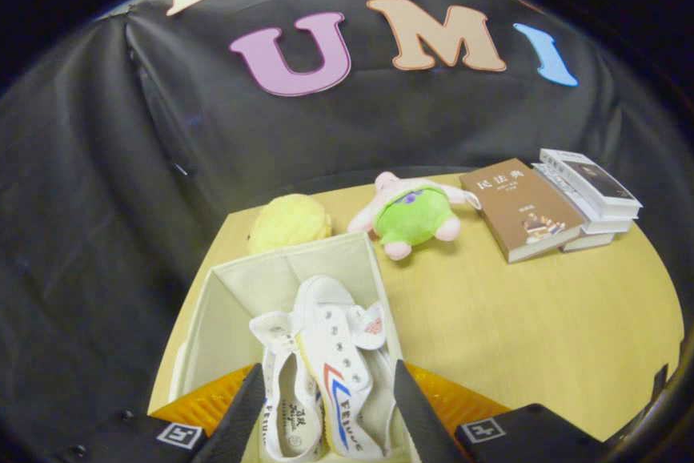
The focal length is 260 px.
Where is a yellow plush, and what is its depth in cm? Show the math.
Location: (291, 222)
Edges: (251, 228), (326, 212)
Span in pixels = sqrt((326 - 251)**2 + (228 - 212)**2) = 77 px
True span ~ 14.3 cm
Depth = focal length * true span / span in pixels = 260 * 14.3 / 77 = 48.3 cm
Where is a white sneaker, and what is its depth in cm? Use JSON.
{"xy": [291, 414], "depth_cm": 27.9}
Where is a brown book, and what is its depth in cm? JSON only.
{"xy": [534, 220], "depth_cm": 35.7}
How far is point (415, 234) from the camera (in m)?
0.40
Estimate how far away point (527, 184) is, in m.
0.41
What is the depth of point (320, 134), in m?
0.67
